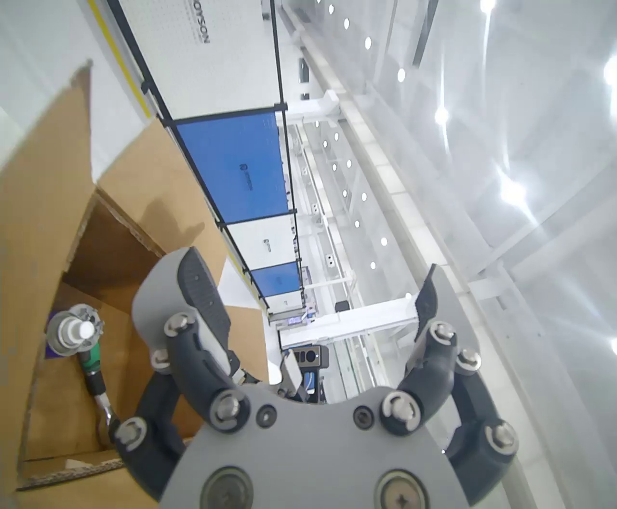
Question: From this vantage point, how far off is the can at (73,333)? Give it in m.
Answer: Maybe 0.201 meters.

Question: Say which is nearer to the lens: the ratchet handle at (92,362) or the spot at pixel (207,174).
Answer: the ratchet handle at (92,362)

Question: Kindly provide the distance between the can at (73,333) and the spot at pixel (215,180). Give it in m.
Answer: Estimated: 2.791 meters.

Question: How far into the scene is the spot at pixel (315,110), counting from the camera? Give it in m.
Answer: Roughly 5.951 meters from the viewpoint.

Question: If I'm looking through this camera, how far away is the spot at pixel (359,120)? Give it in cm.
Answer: Around 575.7 centimeters.

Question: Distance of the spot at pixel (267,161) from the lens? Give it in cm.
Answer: It's 255.4 centimeters away.

